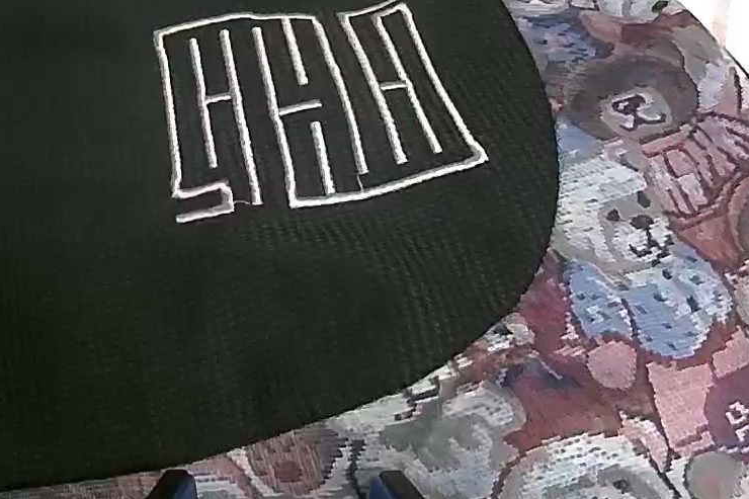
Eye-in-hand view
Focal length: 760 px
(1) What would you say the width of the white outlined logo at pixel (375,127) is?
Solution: Probably around 7.8 centimeters.
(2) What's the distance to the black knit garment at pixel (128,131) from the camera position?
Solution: Depth: 20.2 centimeters.
